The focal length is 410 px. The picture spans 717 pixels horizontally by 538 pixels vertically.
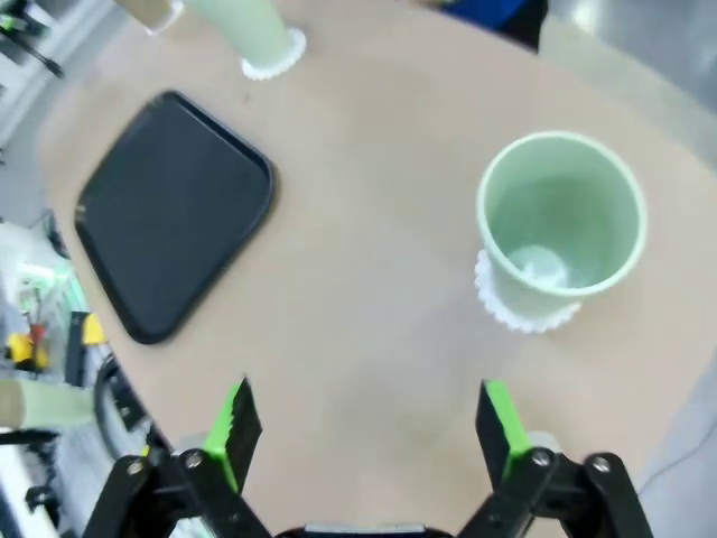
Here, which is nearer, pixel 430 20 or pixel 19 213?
pixel 430 20

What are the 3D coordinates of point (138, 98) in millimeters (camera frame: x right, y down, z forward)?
(-379, -306, 573)

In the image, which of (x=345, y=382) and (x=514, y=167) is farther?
(x=345, y=382)

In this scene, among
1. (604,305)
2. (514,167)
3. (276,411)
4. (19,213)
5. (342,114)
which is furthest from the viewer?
(19,213)

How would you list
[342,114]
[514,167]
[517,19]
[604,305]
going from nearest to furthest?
[514,167]
[604,305]
[342,114]
[517,19]

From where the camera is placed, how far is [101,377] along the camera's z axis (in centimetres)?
61.9

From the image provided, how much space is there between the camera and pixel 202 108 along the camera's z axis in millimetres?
505

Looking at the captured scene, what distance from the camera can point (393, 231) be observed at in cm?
37.5

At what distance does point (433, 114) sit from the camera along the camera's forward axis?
39.4 cm

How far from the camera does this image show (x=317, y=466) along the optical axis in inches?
13.55

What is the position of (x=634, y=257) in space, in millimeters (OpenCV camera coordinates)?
(128, -10, 162)

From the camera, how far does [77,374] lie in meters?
0.646

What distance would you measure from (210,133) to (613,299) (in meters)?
0.492

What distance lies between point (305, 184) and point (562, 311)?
0.918ft

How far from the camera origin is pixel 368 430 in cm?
34.0

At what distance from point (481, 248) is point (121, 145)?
1.820 ft

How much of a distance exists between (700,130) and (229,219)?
164.3 cm

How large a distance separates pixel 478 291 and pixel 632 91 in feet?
4.851

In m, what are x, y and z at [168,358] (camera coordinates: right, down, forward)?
(-0.217, 0.090, 0.419)

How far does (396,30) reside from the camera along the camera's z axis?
441 millimetres

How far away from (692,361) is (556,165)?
0.759ft

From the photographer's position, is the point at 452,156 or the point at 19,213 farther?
the point at 19,213

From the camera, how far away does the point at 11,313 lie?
2.598 ft
